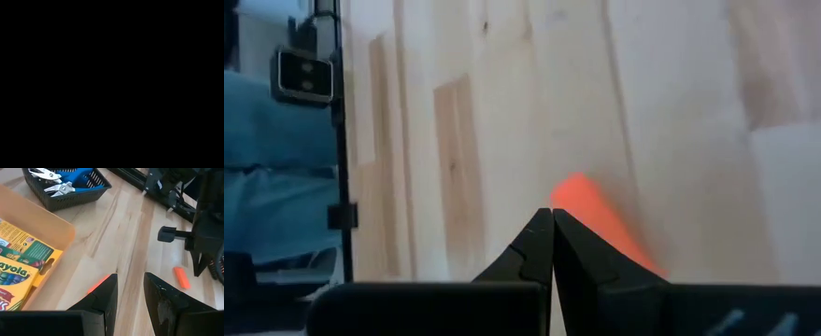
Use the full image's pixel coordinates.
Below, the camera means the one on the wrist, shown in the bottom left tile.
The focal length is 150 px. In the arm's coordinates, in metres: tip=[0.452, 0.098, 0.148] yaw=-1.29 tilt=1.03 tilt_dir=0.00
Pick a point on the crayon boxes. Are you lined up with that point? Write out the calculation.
Crayon boxes: pixel (8, 263)
Spot straight below the gripper: (81, 322)
Error right in the image ≈ -0.117 m
Error up in the image ≈ 0.061 m
Image right, in the arm's axes = (cos(yaw), sin(yaw)) = (cos(-1.29), sin(-1.29)) = (0.277, -0.961)
Image up, in the arm's axes = (-sin(yaw), cos(yaw)) = (0.961, 0.277)
Move = error right * image right + error up * image up = -0.117 * (0.277, -0.961) + 0.061 * (0.961, 0.277) = (0.026, 0.129) m
New position = tip + move = (0.452, 0.098) + (0.026, 0.129) = (0.478, 0.227) m
Distance to move = sqrt(0.026^2 + 0.129^2) = 0.132 m
Lined up (within 0.02 m)? 0.132 >= 0.02, so no
